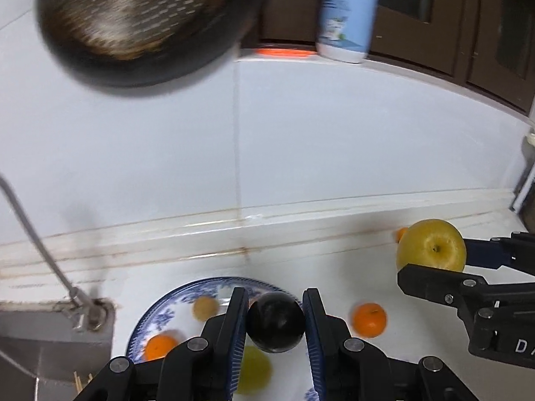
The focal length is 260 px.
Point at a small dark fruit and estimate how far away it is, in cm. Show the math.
Position in the image: (274, 323)
Opposite edges: (252, 340), (298, 304)
Size in the image = √((298 − 252)² + (340 − 304)²) = 58 px
Physical size ≈ 2.5 cm
Depth = focal length × physical size ÷ size in the image = 260 × 2.5 ÷ 58 = 11.2 cm
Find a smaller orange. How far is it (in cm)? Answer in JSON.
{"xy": [369, 319], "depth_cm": 25.8}
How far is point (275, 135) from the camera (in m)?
0.276
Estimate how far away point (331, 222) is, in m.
0.371
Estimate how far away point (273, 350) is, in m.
0.106
